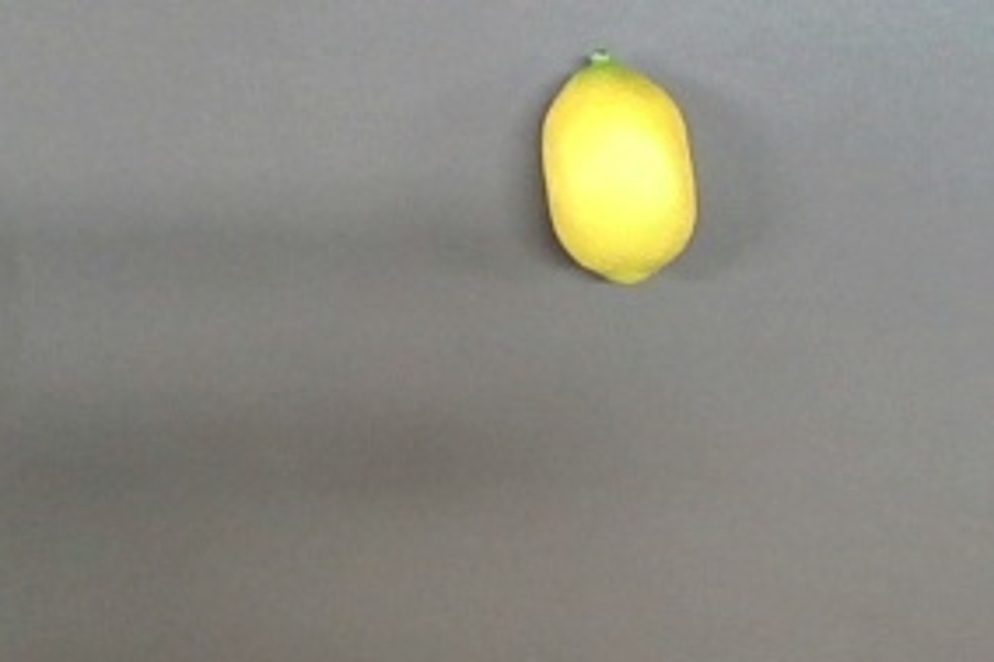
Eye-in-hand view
will need to grip the lemon, how wide is it
Report lengths in cm.

5.8cm

Depth estimate for the lemon, please. Report lengths in cm.

51.5cm

Figure out the length of the lemon. Report lengths in cm.

8.7cm

